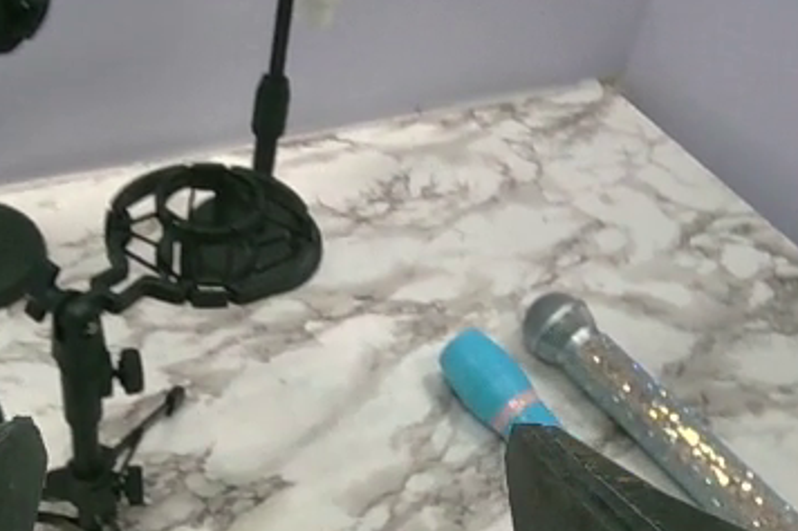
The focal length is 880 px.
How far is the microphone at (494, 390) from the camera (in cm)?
58.2
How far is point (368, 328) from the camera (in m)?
0.652
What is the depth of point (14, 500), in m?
0.135
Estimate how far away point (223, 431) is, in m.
0.570
